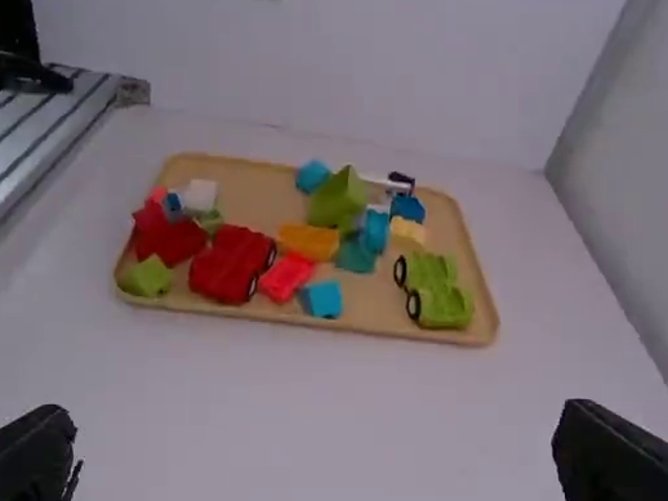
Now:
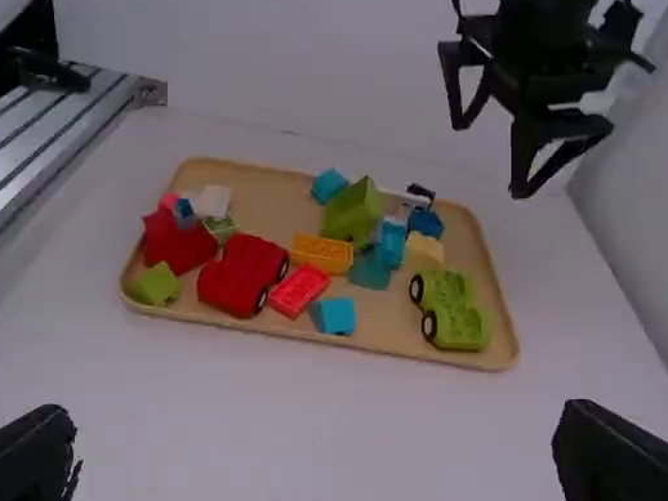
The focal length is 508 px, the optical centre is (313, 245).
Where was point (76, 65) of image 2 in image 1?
[57, 66]
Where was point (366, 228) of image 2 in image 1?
[350, 215]
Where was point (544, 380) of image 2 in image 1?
[524, 353]
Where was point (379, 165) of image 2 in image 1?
[362, 155]
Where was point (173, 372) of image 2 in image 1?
[169, 359]
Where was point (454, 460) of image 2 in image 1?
[440, 430]
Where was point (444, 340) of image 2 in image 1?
[428, 319]
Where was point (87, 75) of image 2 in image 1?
[69, 76]
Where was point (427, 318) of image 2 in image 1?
[411, 299]
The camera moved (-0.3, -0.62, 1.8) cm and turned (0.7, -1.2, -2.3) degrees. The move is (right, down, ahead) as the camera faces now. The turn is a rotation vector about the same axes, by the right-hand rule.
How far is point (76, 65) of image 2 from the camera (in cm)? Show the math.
Same point in image 1: (57, 66)
Lens distortion: small
Without the rotation = (57, 66) rotated by (-0.7, 1.2, 2.3) degrees = (78, 65)
Disparity in x = 78 − 76 = 2 px, too small to triangulate
Estimated depth ≈ 72.5 cm
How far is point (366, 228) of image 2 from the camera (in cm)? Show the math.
Same point in image 1: (350, 215)
Lens distortion: small
Without the rotation = (350, 215) rotated by (-0.7, 1.2, 2.3) degrees = (362, 223)
Disparity in y = 223 − 228 = -5 px, too small to triangulate
Estimated depth ≈ 53.9 cm
